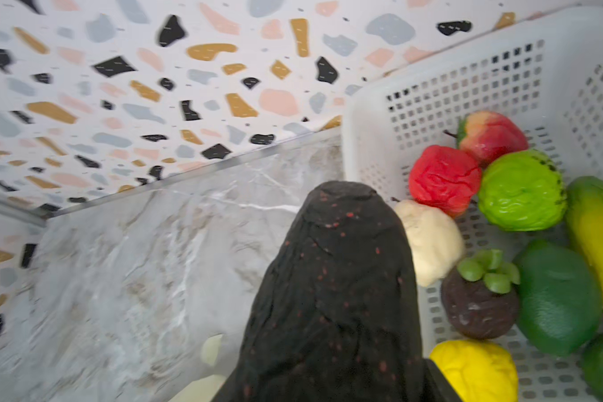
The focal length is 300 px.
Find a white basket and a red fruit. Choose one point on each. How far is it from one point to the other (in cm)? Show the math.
White basket: at (566, 70), depth ≈ 30.5 cm
Red fruit: at (492, 137), depth ≈ 31.7 cm
Difference across the image ≈ 9.4 cm
Depth difference = 31.7 - 30.5 = 1.2 cm
Total distance = √(difference across the image² + depth difference²) = √(9.4² + 1.2²) = 9.5 cm
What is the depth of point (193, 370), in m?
0.40
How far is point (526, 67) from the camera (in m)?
0.31
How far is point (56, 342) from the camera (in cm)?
51.9
